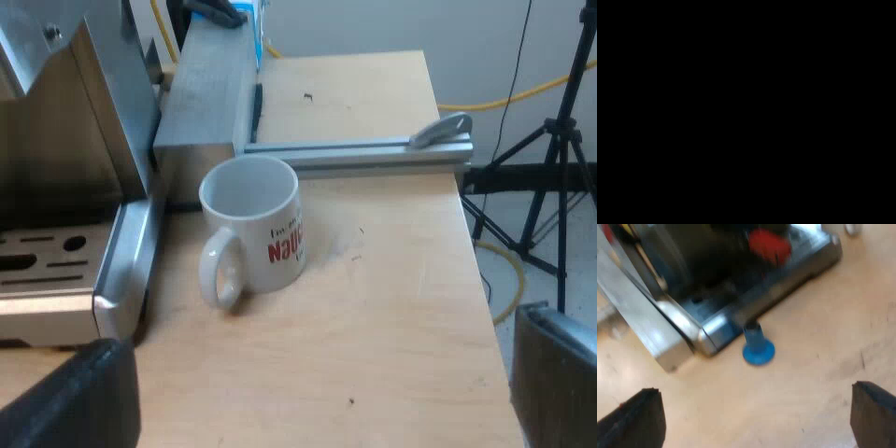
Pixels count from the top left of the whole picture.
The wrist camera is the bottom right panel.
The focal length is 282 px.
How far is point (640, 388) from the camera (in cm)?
44.8
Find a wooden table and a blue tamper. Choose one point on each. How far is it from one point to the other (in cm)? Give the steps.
Wooden table: at (821, 345), depth ≈ 43.2 cm
Blue tamper: at (758, 347), depth ≈ 40.8 cm
Offset in the image plane ≈ 9.7 cm
Depth offset = 43.2 - 40.8 = 2.4 cm
Straight-line distance = sqrt(offset in the image plane^2 + depth offset^2) = sqrt(9.7^2 + 2.4^2) = 10.0 cm
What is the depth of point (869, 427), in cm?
10.4
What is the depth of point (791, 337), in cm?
45.2
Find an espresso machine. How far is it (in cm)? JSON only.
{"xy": [672, 324], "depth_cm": 45.9}
